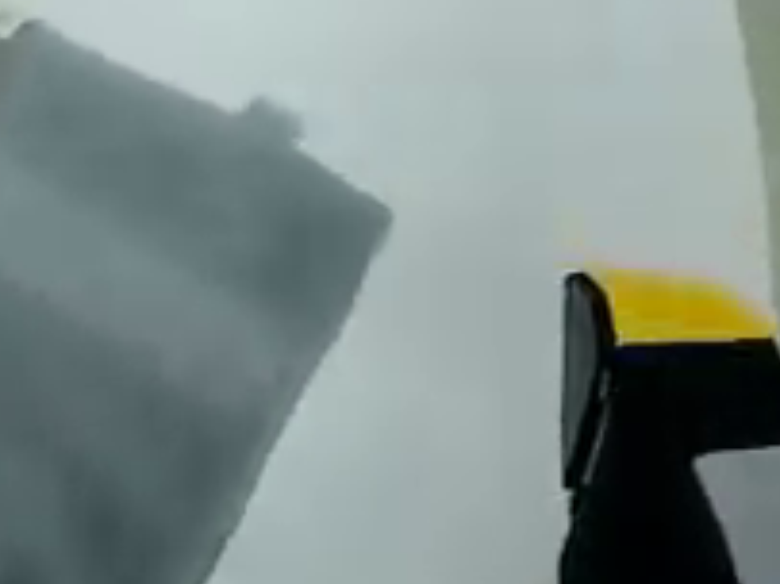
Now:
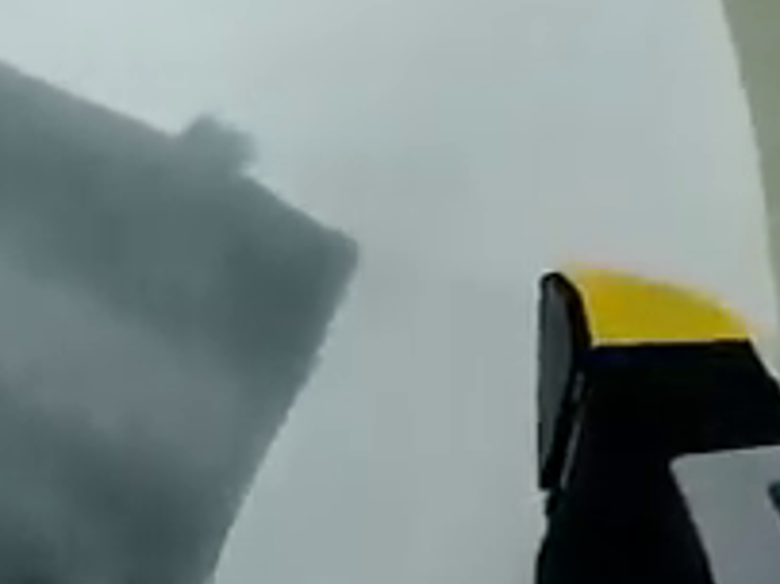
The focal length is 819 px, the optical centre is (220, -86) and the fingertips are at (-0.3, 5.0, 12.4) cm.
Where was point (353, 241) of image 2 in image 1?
[387, 207]
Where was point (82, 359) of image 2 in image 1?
[145, 300]
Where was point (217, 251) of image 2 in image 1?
[266, 213]
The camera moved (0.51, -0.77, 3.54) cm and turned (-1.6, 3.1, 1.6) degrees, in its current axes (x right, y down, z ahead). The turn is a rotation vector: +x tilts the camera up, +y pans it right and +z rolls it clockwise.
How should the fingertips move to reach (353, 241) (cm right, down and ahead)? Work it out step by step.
Match in image 1: (387, 207)
Lens distortion: large, but it mostly cancels out here
Corrected for the turn = (387, 207) rotated by (1.6, -3.1, -1.6) degrees = (348, 175)
Parallax in y = 175 − 241 = -66 px
Pixels from centre = 175 − (-86) = 261 px
Depth = (focal length × move down − pixels from centre × move ahead) ÷ parallax = (819 × (-0.77) − 261 × 3.54) ÷ (-66) = (-630.63 − 923.94) ÷ (-66) = -1554.57 ÷ (-66) = 23.6 cm
Right of the camera ≈ 4.1 cm
Down from the camera ≈ 10.1 cm
From the fingertips = (right, down, depth) − fingertips = (4.1, 10.1, 23.6) − (-0.3, 5.0, 12.4) = (4.4, 5.1, 11.2) cm
Between the fingers? no
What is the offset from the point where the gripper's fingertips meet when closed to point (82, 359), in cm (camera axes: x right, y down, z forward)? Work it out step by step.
Match in image 1: (145, 300)
Lens distortion: too large to triangulate
Depth ≈ 18.9 cm
Right of the camera ≈ -3.6 cm
Down from the camera ≈ 11.6 cm
From the fingertips = (right, down, depth) − fingertips = (-3.6, 11.6, 18.9) − (-0.3, 5.0, 12.4) = (-3.3, 6.6, 6.5) cm
Between the fingers? no
